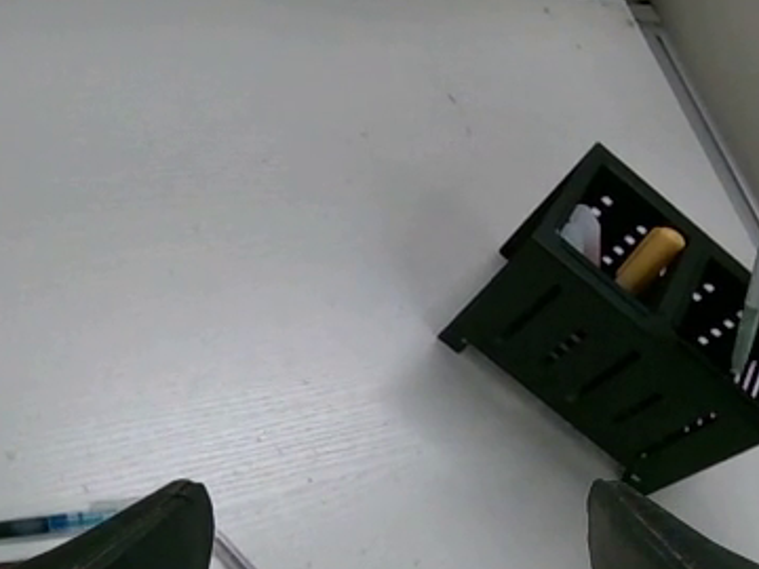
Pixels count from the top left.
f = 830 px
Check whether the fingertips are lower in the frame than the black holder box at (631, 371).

yes

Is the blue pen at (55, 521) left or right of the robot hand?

left

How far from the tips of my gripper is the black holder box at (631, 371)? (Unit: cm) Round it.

38 centimeters

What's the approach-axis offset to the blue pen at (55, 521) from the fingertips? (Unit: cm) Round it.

14 centimeters

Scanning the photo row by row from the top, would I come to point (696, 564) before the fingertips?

no

